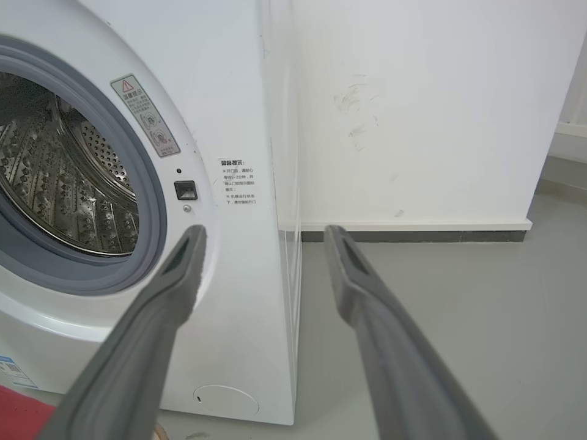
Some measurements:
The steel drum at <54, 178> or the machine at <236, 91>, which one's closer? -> the machine
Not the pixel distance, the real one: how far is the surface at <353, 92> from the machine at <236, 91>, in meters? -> 0.650 meters
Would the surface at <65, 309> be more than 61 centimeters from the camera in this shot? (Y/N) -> N
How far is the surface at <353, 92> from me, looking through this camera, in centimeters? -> 81.6 centimeters
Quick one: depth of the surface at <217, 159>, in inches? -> 10.9 inches
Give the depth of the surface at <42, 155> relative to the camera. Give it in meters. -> 0.594 meters
